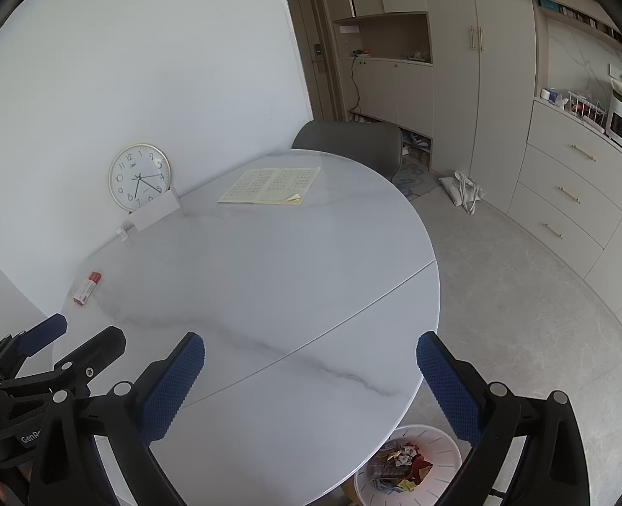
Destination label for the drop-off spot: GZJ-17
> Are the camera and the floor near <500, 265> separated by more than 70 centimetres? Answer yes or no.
yes
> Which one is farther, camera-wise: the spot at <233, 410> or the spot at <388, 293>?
the spot at <388, 293>
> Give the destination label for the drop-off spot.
GZJ-17
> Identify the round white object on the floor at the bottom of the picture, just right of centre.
It is a waste bin with some rubbish inside.
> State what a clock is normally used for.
A clock is normally used for telling the time.
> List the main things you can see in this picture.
Table, clock, paper booklet, chair, cabinets, bin, shoes, grippers
